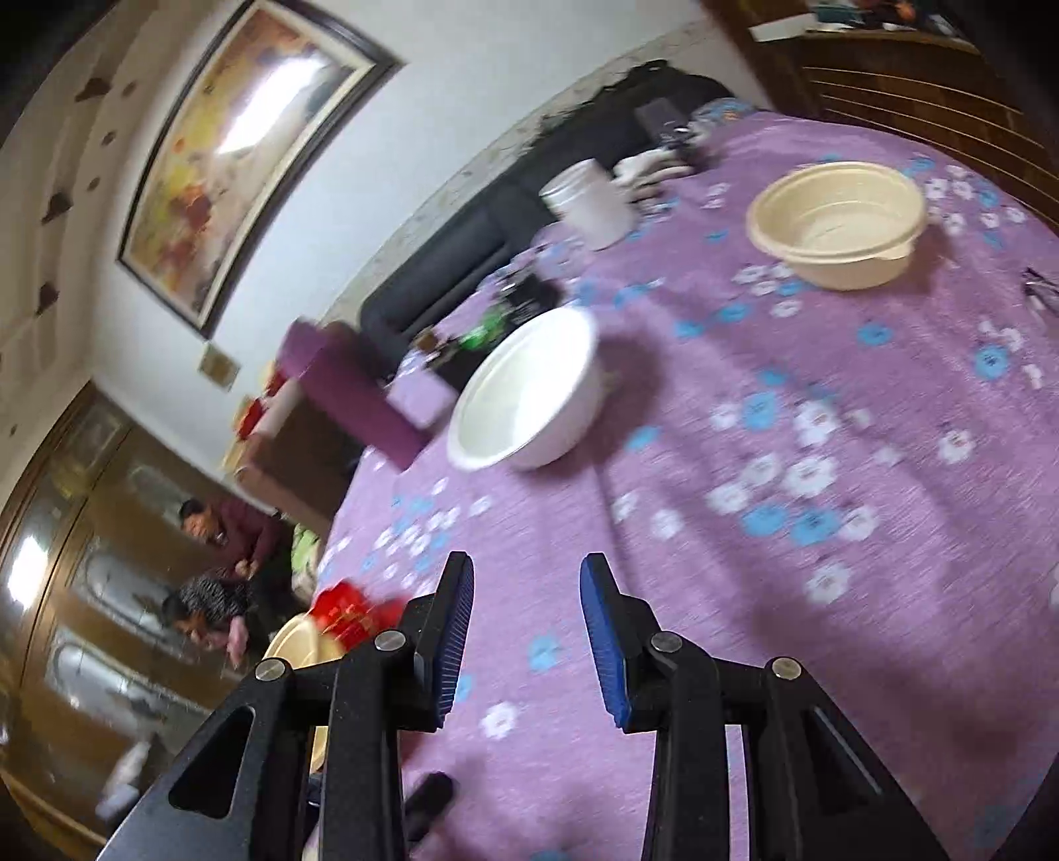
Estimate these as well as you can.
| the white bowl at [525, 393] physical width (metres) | 0.140 |
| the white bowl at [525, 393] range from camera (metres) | 0.374 |
